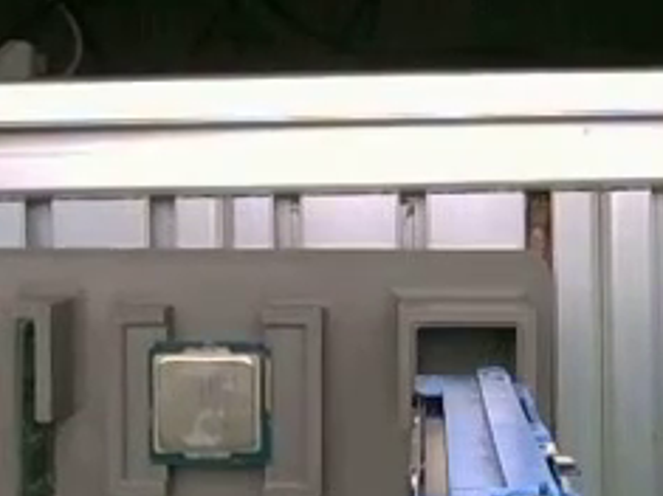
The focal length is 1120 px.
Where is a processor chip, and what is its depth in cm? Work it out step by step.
Position in the image: (210, 407)
Opposite edges: (210, 345), (210, 460)
Size in the image = 460 - 345 = 115 px
Actual size ~ 3.5 cm
Depth = focal length * actual size / size in the image = 1120 * 3.5 / 115 = 34.1 cm
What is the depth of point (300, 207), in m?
0.357
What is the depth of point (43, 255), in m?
0.349
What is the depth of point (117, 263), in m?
0.349
